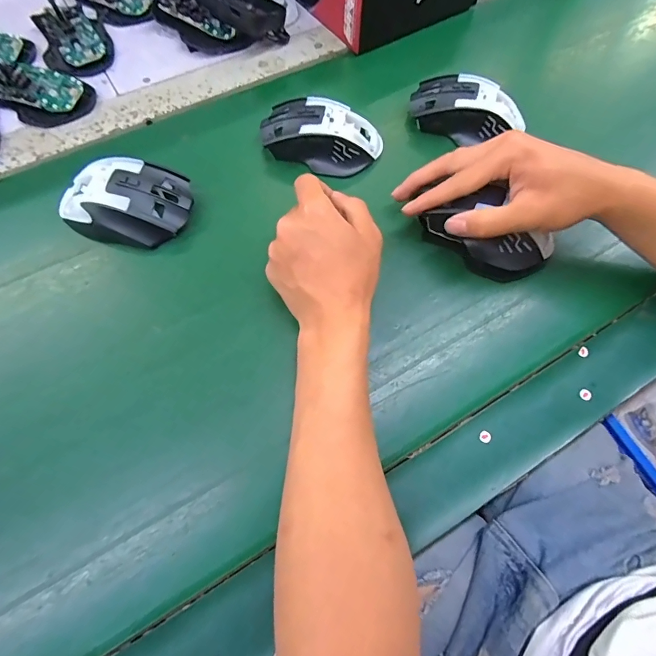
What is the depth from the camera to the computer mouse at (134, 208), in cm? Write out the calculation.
Opposite edges: (60, 201), (194, 201)
True size parallel to the image plane ~ 11.6 cm
Apparent size = 194 - 60 = 134 px
Focal length ~ 400 px
Distance from the camera = focal length * true size / apparent size = 400 * 11.6 / 134 = 34.6 cm
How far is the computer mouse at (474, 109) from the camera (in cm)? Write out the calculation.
Opposite edges: (408, 114), (522, 114)
True size parallel to the image plane ~ 11.4 cm
Apparent size = 522 - 408 = 114 px
Distance from the camera = focal length * true size / apparent size = 400 * 11.4 / 114 = 40.0 cm
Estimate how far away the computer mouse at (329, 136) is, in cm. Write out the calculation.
Opposite edges: (268, 115), (379, 158)
True size parallel to the image plane ~ 11.3 cm
Apparent size = sqrt((379 - 268)**2 + (158 - 115)**2) = 119 px
Distance from the camera = focal length * true size / apparent size = 400 * 11.3 / 119 = 38.0 cm
